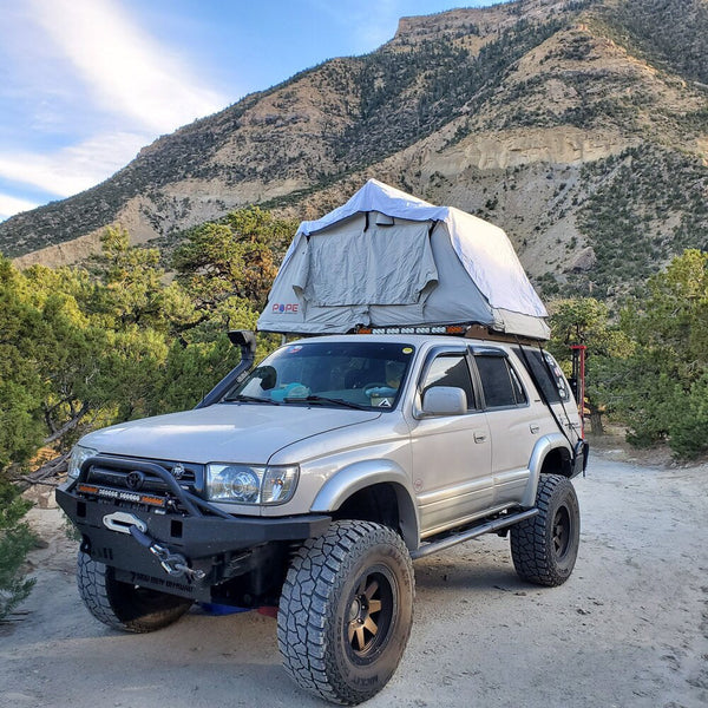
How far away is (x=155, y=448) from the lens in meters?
3.32

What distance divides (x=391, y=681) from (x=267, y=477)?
1.48 metres

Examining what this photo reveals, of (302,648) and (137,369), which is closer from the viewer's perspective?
(302,648)

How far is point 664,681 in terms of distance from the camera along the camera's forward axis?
3654 mm

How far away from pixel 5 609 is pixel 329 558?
2591 mm

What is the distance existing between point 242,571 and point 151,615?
1439 millimetres

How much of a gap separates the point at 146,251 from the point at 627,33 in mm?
64370

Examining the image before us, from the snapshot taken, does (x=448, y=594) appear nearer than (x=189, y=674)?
No

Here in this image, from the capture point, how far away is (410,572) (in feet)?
11.8

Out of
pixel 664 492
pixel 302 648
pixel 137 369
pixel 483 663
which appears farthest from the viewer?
pixel 664 492

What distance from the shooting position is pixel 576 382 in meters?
7.20

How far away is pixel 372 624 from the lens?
3.47m

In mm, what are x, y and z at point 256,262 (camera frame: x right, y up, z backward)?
(-4271, 4013, -27875)

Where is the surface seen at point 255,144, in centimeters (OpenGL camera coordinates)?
(-1230, 2615, -7931)

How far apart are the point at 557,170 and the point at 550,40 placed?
61.5ft

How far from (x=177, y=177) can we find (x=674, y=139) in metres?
54.1

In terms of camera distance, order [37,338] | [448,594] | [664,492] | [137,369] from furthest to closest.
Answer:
[664,492], [137,369], [37,338], [448,594]

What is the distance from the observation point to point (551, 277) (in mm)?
46594

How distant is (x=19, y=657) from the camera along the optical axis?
12.5ft

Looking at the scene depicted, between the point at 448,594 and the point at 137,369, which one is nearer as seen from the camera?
the point at 448,594

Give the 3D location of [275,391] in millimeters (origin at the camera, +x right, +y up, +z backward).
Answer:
(-550, -261, -4453)

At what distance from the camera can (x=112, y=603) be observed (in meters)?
3.94

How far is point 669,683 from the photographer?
11.9 feet
